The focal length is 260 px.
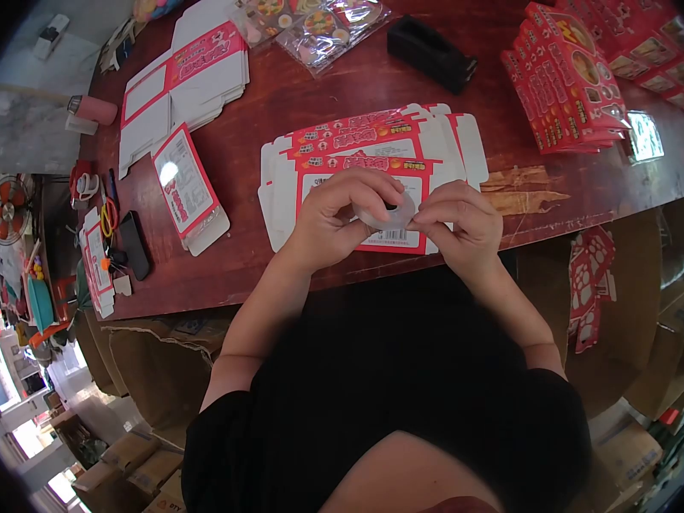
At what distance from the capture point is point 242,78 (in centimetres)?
39.4

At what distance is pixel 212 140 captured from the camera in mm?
433

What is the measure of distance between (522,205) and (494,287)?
20.3 centimetres

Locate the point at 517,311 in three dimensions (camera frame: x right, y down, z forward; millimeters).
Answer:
(209, 67, 258)

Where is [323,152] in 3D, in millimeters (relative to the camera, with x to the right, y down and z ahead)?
(-30, -162, 387)

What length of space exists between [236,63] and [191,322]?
1.955 feet

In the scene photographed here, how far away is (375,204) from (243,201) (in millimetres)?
305

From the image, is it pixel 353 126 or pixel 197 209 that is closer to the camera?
pixel 353 126

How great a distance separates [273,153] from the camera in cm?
41.0

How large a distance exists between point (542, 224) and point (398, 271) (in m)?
0.269

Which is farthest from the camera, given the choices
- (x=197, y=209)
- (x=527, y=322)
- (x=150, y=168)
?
(x=150, y=168)

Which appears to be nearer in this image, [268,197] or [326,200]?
[326,200]

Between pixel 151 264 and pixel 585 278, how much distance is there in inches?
56.97

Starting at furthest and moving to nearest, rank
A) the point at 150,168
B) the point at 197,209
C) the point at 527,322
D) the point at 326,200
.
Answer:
1. the point at 150,168
2. the point at 197,209
3. the point at 527,322
4. the point at 326,200

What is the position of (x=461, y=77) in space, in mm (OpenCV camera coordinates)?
(189, -288, 317)

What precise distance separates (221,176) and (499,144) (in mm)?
493

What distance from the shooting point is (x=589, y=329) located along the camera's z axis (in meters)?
0.738

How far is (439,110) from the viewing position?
35.4cm

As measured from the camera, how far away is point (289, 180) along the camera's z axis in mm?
405

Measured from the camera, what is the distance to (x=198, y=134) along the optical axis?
44.0cm

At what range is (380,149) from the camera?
0.372 metres

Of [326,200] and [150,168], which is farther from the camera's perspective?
[150,168]

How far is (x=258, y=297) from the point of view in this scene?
0.299 meters
